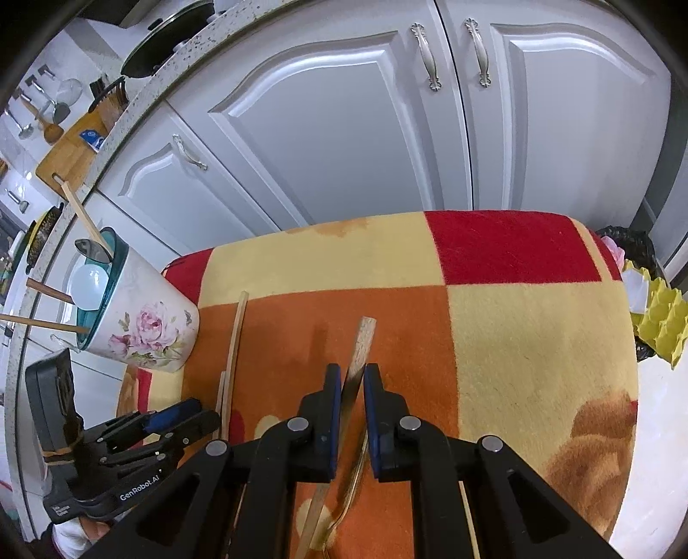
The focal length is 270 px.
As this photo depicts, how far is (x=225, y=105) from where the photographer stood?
1.007 ft

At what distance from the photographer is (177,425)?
0.501ft

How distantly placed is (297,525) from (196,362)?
0.184 metres

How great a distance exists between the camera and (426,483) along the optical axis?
0.172 ft

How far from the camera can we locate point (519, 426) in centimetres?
11.6

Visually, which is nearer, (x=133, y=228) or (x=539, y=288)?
(x=539, y=288)

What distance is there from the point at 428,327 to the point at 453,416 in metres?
0.059

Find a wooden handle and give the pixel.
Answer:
(361, 344)

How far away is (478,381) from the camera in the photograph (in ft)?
0.453

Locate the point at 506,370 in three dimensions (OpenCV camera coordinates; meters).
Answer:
(0.095, 0.039, 0.133)

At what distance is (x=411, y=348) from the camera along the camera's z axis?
0.163m

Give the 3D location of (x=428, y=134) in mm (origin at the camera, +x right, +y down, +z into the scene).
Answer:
(127, -265, 336)

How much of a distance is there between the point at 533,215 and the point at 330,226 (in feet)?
0.586

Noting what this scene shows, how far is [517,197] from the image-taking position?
405 millimetres

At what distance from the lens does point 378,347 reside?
6.77 inches

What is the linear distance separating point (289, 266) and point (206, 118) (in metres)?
0.357

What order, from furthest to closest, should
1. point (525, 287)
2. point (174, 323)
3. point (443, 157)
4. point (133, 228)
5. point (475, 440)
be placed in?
1. point (133, 228)
2. point (443, 157)
3. point (174, 323)
4. point (525, 287)
5. point (475, 440)

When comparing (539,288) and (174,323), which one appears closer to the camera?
(539,288)
